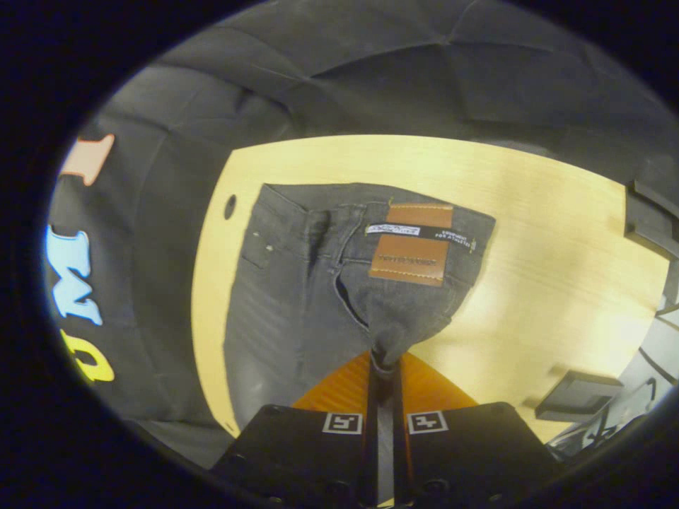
* **the spot at (358, 117) depth (from camera) (millimetres):** 577
* **the waist @ (327, 233) camera range (millimetres):** 218
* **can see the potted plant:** N
